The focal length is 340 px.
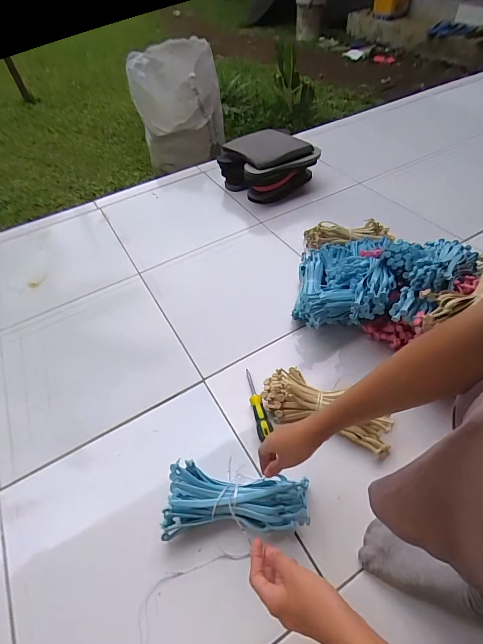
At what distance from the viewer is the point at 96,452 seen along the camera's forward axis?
611 mm

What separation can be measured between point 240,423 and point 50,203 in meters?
1.523

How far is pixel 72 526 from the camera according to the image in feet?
1.848

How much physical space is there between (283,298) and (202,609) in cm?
80.8

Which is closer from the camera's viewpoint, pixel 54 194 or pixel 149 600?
pixel 149 600

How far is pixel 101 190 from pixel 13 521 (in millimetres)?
1536

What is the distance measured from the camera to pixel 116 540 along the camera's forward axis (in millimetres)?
570

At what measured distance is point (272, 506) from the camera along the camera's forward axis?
50.6 centimetres

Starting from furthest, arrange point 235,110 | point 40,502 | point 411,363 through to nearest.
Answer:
point 235,110, point 40,502, point 411,363

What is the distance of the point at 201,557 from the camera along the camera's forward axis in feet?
1.661

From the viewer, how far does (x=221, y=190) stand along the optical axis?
1.164 metres

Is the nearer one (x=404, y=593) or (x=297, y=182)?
(x=404, y=593)

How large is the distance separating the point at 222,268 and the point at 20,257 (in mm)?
797

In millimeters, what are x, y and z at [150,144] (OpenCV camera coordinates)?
(-367, -717, 1382)

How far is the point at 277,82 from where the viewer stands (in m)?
2.216

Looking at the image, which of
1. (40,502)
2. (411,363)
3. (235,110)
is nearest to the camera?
(411,363)

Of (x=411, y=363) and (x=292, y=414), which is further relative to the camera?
(x=292, y=414)

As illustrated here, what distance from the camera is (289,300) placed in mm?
1107

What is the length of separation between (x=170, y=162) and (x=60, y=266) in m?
0.629

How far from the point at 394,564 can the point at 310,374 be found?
0.399 meters

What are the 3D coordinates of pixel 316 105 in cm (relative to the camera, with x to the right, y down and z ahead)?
(50.6, -145.9, 230.3)

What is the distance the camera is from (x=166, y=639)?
453 mm

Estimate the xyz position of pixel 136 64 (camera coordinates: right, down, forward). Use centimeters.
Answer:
(-41.9, -102.8, 136.3)
